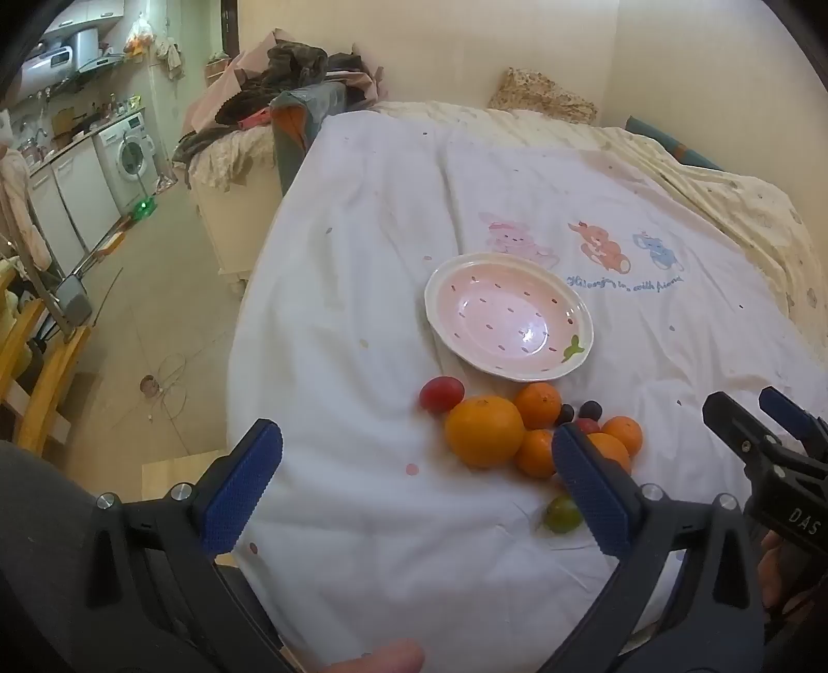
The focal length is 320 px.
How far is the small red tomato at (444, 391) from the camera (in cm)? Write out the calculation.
True size: about 3.8 cm
Endpoints: (424, 408), (458, 380)
Size in the image = sqrt((458 - 424)^2 + (408 - 380)^2) = 44 px
Distance = focal length * true size / size in the image = 320 * 3.8 / 44 = 27.6 cm
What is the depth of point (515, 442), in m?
0.229
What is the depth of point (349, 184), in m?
0.475
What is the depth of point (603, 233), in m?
0.512
